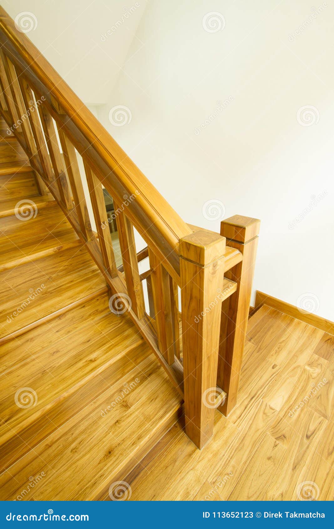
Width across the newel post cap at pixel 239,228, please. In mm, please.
106 millimetres
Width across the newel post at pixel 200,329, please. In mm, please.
129 millimetres
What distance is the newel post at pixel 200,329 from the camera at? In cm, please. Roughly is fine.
109 centimetres
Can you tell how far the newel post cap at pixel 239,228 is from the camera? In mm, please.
1133 millimetres
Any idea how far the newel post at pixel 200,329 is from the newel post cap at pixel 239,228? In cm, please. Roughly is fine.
41 centimetres
